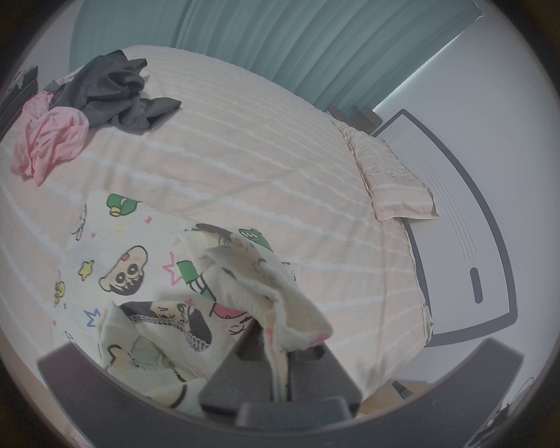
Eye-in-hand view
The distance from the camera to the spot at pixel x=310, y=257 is 27 cm.
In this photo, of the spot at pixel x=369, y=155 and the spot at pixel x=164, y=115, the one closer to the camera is the spot at pixel x=164, y=115.
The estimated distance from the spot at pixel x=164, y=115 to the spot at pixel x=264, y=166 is 25 cm.
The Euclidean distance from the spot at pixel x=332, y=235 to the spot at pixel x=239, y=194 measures 22 cm.
